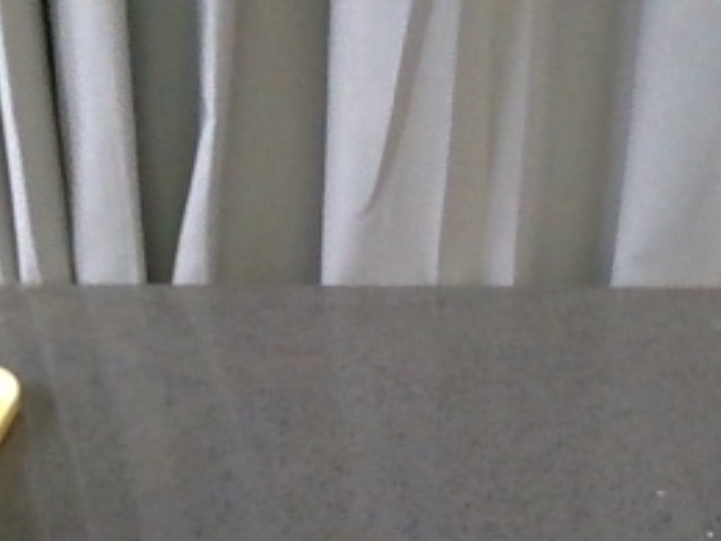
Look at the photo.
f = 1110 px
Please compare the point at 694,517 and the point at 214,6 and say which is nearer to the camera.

Between the point at 694,517 and the point at 214,6, the one closer to the camera is the point at 694,517.

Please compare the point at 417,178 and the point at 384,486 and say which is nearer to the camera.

Between the point at 417,178 and the point at 384,486, the one closer to the camera is the point at 384,486.

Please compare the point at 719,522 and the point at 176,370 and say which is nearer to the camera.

Between the point at 719,522 and the point at 176,370, the one closer to the camera is the point at 719,522.

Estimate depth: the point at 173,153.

The camera is separated from the point at 173,153 by 0.694 m.

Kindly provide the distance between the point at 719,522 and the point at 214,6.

As the crow flies, the point at 719,522 to the point at 214,6 is 0.384 m.

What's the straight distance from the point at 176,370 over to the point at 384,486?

The point at 176,370 and the point at 384,486 sit about 0.158 m from each other.

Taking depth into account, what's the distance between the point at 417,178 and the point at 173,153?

Measured point to point, the point at 417,178 and the point at 173,153 are 0.152 m apart.

